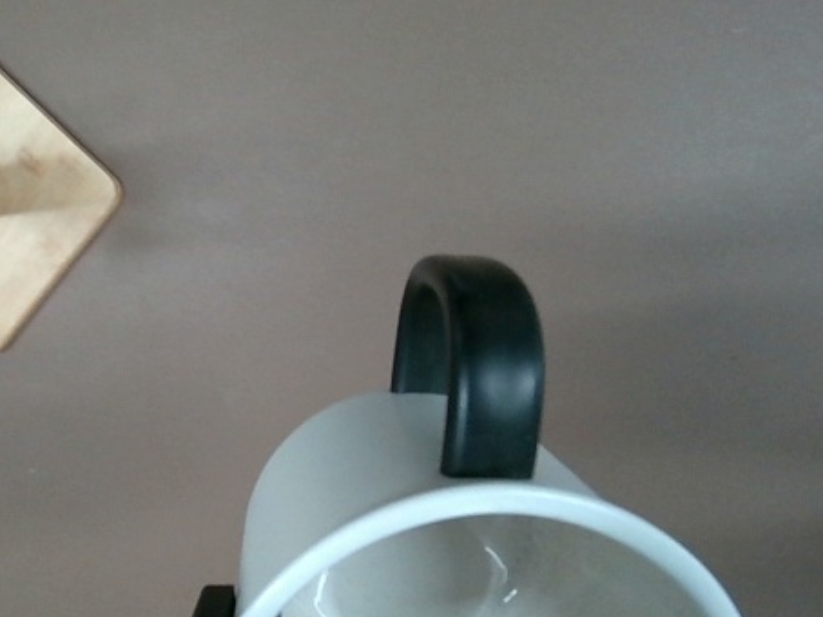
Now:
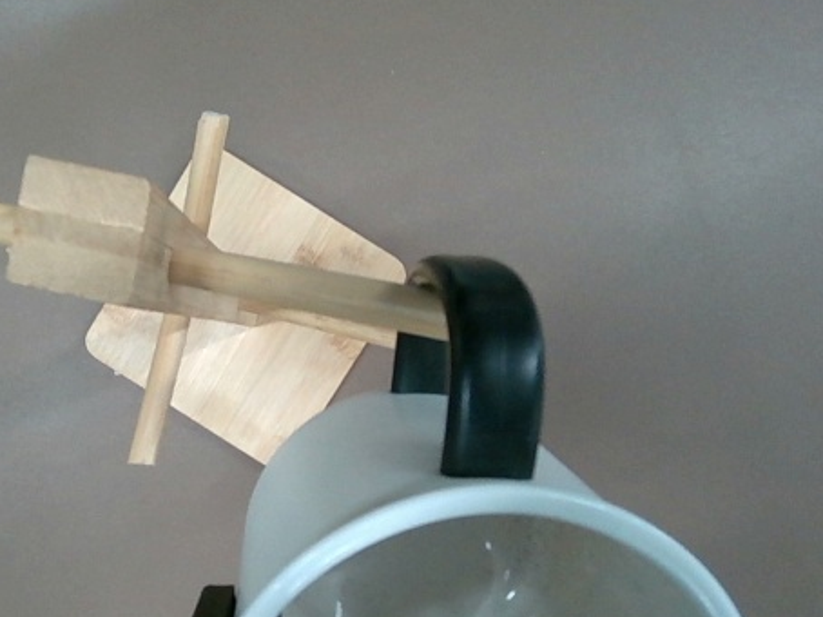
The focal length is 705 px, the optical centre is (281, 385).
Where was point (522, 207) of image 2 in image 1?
[243, 143]
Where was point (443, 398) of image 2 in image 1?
moved
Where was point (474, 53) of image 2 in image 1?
out of view
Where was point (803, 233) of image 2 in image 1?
[521, 221]
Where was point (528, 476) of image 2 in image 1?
on the gripper
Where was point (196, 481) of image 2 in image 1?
out of view
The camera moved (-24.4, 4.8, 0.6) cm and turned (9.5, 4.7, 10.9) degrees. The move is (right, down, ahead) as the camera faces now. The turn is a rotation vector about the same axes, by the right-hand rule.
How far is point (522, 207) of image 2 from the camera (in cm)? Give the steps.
Match in image 1: (243, 143)
Lens distortion: small
With the camera's turn undone = (243, 143) rotated by (-9.5, -4.7, -10.9) degrees = (155, 282)
Parallax in x = 155 - 522 = -367 px
Pixels from centre = 155 - 281 = -126 px
Depth = (focal length · move right - pixels from centre · move ahead) / parallax = (705 · (-24.4) - (-126) · 0.6) / (-367) = (-17202 - (-75.6)) / (-367) = -17126.4 / (-367) = 46.7 cm
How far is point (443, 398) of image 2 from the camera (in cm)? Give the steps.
Match in image 1: it moved, so can't triangulate
Depth ≈ 17.0 cm
